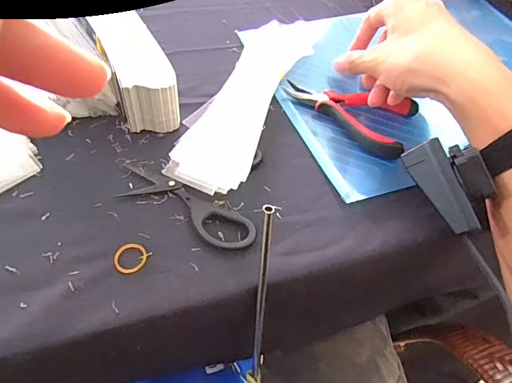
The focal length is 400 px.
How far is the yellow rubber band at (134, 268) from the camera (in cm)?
26.9
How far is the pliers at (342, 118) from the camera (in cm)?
36.2
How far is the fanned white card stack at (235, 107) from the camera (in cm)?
36.7
